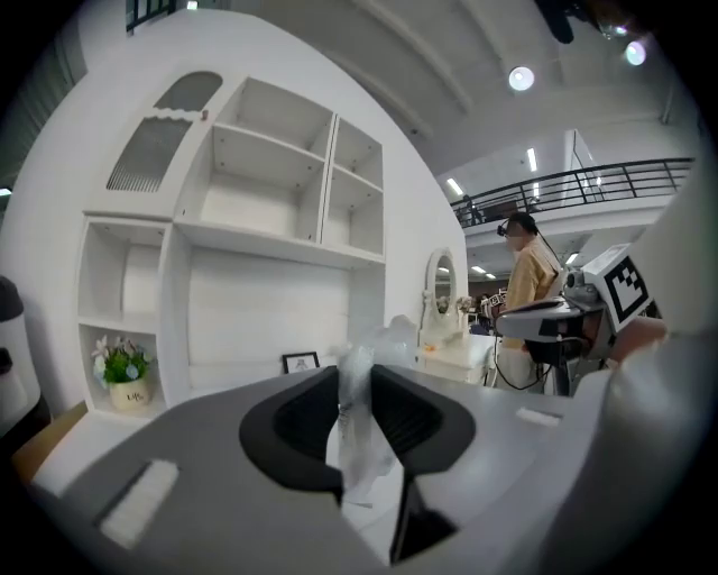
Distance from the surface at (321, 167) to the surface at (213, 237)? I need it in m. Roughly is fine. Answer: 0.42 metres
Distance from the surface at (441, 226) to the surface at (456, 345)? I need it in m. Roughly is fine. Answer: 1.19 metres
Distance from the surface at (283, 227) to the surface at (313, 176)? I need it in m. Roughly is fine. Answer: 0.24 metres
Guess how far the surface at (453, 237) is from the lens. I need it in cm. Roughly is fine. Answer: 185 centimetres
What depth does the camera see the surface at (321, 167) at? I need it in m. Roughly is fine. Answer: 0.52 metres
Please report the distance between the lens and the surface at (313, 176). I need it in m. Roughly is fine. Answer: 0.58 metres
